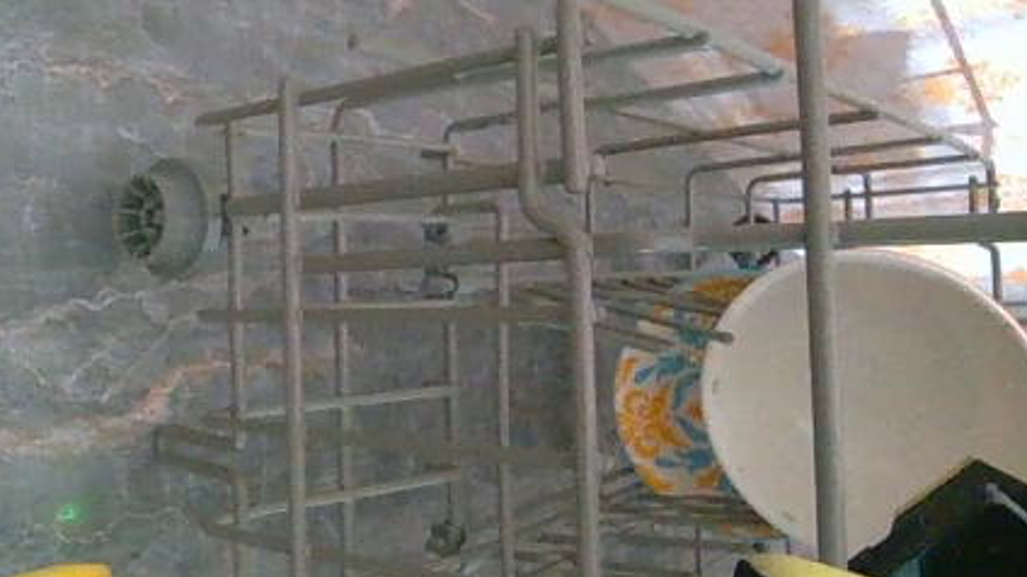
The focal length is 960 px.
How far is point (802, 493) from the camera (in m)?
0.337
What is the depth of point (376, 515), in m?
0.375
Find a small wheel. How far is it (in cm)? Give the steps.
Location: (170, 204)
Edge pixels: (142, 174), (200, 261)
Size in pixels = sqrt((200 - 142)**2 + (261 - 174)**2) = 105 px
Real size ~ 3.0 cm
Distance from the camera = focal length * real size / size in pixels = 960 * 3.0 / 105 = 27.4 cm
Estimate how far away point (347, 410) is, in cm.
36.6
